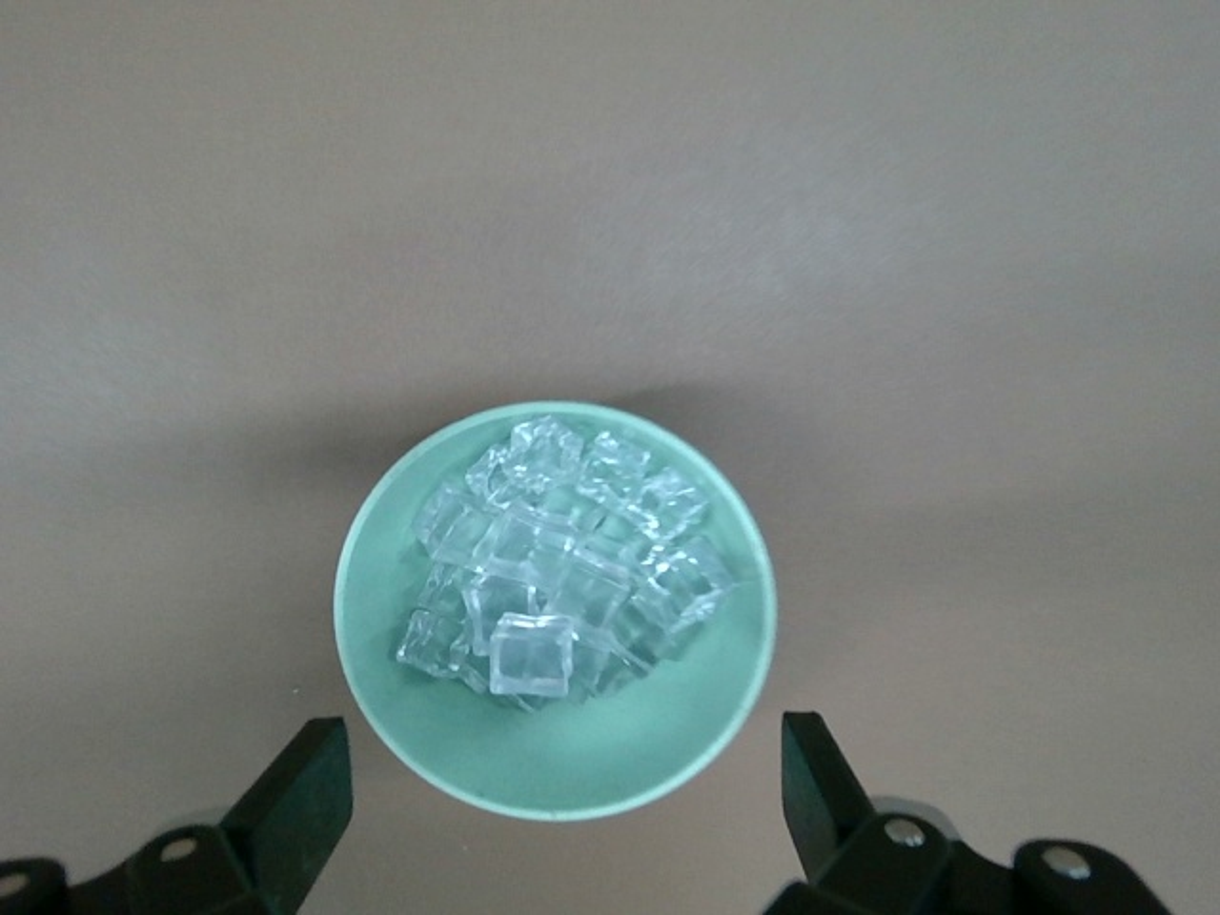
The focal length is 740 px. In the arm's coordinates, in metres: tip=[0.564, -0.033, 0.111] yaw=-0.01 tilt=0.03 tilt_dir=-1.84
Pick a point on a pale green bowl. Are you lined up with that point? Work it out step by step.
Pale green bowl: at (599, 757)
Spot straight below the gripper: (581, 600)
Offset right in the picture ≈ 0.006 m
Offset up in the picture ≈ -0.054 m
Picture right, in the arm's axes = (cos(yaw), sin(yaw)) = (cos(-0.01), sin(-0.01)) = (1.000, -0.010)
Picture up, in the arm's axes = (-sin(yaw), cos(yaw)) = (0.010, 1.000)
Move = offset right × picture right + offset up × picture up = 0.006 × (1.000, -0.010) + (-0.054) × (0.010, 1.000) = (0.005, -0.054) m
Target = tip + move = (0.564, -0.033) + (0.005, -0.054) = (0.569, -0.087) m
Distance to move = √(0.005² + (-0.054)²) = 0.054 m
Lined up (within 0.02 m)? 0.054 ≥ 0.02, so no
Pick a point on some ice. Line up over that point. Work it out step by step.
Ice: at (530, 647)
Spot straight below the gripper: (581, 600)
Offset right in the picture ≈ -0.018 m
Offset up in the picture ≈ -0.016 m
Picture right, in the arm's axes = (cos(yaw), sin(yaw)) = (cos(-0.01), sin(-0.01)) = (1.000, -0.010)
Picture up, in the arm's axes = (-sin(yaw), cos(yaw)) = (0.010, 1.000)
Move = offset right × picture right + offset up × picture up = -0.018 × (1.000, -0.010) + (-0.016) × (0.010, 1.000) = (-0.018, -0.016) m
Target = tip + move = (0.564, -0.033) + (-0.018, -0.016) = (0.546, -0.049) m
Distance to move = √((-0.018)² + (-0.016)²) = 0.024 m
Lined up before the move (within 0.02 m)? 0.024 ≥ 0.02, so no
